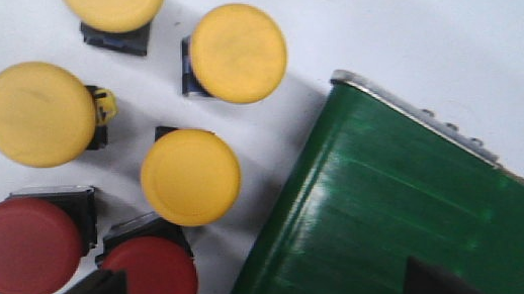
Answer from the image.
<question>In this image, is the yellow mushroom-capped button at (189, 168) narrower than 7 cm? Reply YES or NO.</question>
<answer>YES</answer>
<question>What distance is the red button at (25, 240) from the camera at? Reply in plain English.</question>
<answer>Approximately 18.2 cm.</answer>
